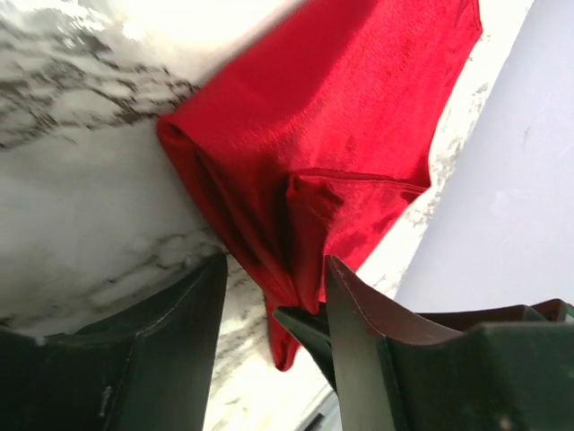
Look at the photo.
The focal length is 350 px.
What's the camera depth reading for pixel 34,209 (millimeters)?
about 82 mm
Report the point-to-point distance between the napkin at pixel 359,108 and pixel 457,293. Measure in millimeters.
about 534 mm
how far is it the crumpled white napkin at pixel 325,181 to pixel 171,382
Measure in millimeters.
no crumpled white napkin in view
